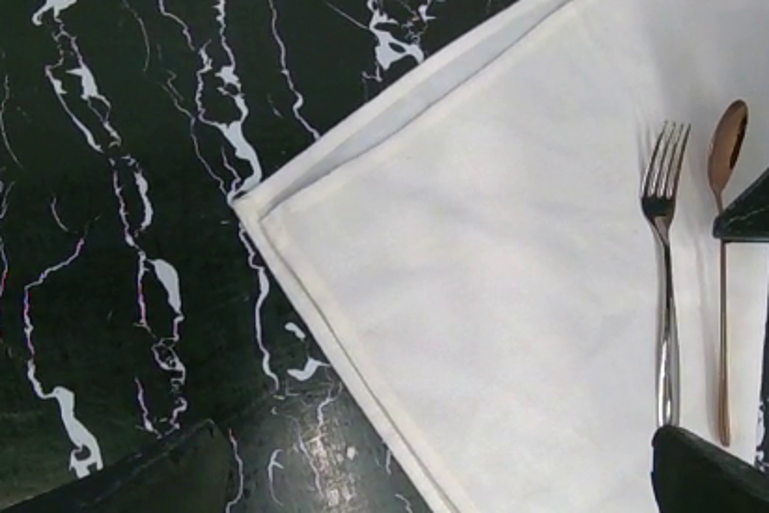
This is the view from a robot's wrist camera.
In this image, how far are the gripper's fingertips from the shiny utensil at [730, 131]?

Distance is 39.3 centimeters.

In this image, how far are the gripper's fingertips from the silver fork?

Distance is 35.2 centimeters.

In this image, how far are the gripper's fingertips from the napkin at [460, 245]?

Distance is 26.2 centimeters.

